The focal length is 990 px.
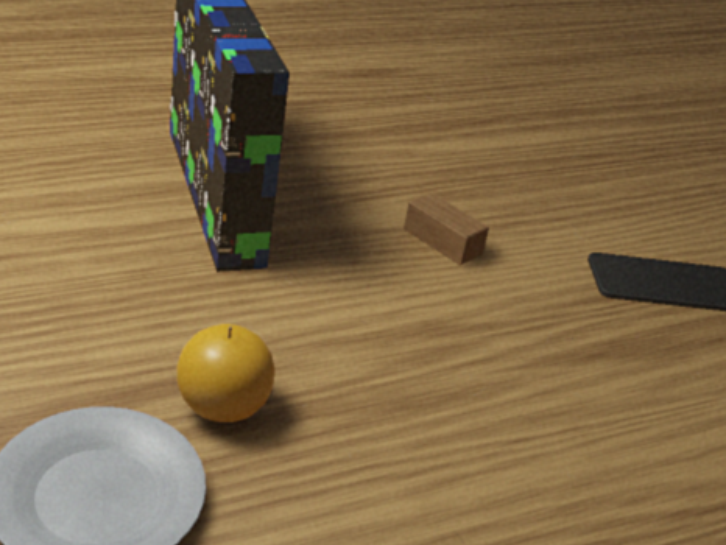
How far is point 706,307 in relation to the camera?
1020 mm

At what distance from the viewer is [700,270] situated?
1.067m

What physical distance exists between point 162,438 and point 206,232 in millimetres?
287

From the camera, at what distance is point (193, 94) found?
1002mm

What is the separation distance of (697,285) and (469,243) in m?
0.239

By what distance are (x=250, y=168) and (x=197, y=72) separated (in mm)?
152

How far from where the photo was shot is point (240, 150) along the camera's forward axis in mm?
878

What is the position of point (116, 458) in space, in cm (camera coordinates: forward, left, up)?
(73.8, 18.3, -13.8)

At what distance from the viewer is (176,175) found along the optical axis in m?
1.086

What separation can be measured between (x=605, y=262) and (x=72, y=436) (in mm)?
578

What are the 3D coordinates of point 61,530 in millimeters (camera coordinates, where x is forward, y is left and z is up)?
(680, 206, -175)

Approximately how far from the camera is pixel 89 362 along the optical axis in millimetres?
823

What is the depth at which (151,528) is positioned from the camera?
687mm

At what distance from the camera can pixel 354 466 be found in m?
0.776

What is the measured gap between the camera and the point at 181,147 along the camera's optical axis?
1090mm

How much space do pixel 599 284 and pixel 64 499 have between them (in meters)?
0.568

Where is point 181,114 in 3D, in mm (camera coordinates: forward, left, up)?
(1077, 200, 174)
